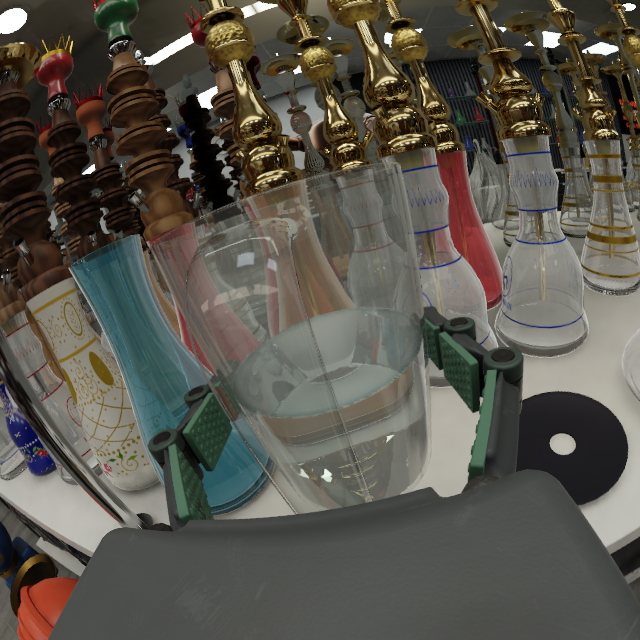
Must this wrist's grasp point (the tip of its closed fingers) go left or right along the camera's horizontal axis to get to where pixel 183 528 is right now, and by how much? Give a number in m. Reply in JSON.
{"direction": "left", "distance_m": 0.033}

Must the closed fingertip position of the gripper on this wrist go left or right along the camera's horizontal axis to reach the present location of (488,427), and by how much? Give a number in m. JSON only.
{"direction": "right", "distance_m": 0.041}

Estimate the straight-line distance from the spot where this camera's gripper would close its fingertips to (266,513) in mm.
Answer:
205

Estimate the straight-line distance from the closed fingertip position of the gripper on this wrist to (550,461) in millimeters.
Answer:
241

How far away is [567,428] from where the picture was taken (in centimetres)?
22.3

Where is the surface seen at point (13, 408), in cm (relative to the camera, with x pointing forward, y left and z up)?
(34.7, 59.0, -17.0)

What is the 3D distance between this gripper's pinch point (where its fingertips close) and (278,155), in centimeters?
25.7

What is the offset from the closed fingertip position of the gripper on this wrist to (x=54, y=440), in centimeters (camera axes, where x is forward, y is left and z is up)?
(2.0, 25.3, -8.9)

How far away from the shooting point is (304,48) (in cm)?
38.5

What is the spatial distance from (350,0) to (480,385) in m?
0.412

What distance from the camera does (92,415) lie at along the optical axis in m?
0.290

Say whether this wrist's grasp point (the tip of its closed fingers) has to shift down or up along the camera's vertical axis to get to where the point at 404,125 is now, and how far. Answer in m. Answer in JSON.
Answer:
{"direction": "up", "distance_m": 0.235}

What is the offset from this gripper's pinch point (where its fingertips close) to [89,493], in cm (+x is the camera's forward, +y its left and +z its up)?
(4.1, 24.1, -15.5)

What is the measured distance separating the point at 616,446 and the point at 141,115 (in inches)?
27.12

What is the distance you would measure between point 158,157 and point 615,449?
633mm

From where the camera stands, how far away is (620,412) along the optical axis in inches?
7.88

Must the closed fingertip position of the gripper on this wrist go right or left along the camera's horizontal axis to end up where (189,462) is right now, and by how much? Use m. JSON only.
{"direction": "left", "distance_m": 0.060}

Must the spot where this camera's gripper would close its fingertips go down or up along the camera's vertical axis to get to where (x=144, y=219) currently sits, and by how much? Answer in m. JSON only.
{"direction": "up", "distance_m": 0.161}

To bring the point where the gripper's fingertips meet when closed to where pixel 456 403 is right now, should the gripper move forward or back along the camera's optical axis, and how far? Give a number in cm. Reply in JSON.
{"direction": "forward", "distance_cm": 15.8}

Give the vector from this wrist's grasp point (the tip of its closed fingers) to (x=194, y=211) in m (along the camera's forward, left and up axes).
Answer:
(0.365, 0.252, 0.237)
